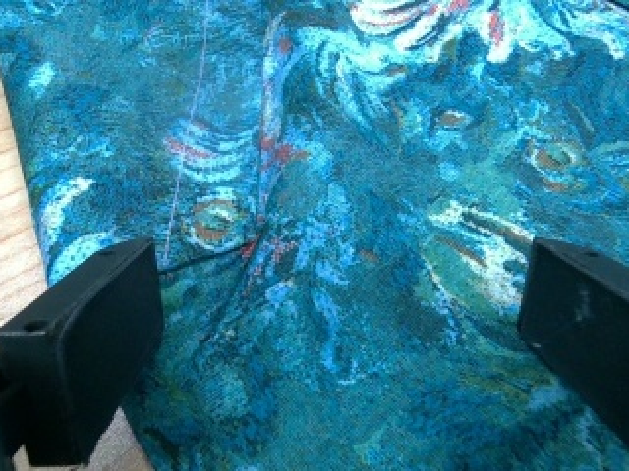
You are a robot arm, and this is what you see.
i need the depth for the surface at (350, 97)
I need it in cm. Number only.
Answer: 12.7
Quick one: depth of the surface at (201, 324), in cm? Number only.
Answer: 9.2
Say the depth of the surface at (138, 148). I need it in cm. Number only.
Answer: 11.6
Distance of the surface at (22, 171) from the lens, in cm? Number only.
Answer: 11.6
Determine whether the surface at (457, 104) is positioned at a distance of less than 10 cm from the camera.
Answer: Nope
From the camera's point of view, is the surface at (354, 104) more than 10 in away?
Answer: Nope
